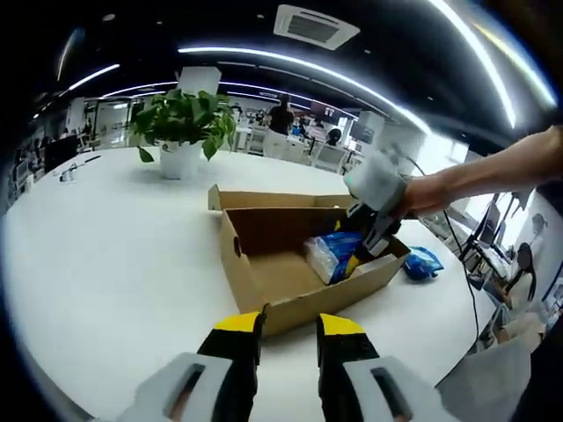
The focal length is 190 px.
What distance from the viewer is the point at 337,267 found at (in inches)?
11.34

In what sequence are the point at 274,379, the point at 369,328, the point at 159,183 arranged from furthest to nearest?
the point at 159,183 > the point at 369,328 > the point at 274,379

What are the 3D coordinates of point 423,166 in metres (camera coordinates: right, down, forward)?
(3.423, -1.574, 3.625)

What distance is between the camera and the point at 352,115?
5109 mm

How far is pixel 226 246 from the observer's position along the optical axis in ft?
0.776

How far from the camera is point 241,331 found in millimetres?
83

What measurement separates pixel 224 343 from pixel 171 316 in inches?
6.40

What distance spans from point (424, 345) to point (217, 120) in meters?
0.755

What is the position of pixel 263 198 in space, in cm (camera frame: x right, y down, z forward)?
(-6.1, -7.0, 43.0)

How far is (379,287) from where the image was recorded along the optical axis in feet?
0.980

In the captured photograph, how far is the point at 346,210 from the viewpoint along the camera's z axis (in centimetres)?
37.2

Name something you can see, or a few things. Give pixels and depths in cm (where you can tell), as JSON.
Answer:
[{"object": "white table", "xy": [106, 254]}, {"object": "blue tissue pack", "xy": [334, 254], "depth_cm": 30.0}, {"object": "potted plant", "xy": [183, 132], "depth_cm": 39.1}, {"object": "shoe box", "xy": [290, 263], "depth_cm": 31.6}]

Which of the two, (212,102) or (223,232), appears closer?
(223,232)

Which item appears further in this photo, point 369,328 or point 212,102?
point 212,102

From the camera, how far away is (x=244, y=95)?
4.717 meters

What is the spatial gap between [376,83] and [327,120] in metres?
1.782

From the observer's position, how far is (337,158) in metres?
2.560

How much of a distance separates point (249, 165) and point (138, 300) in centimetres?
72.7
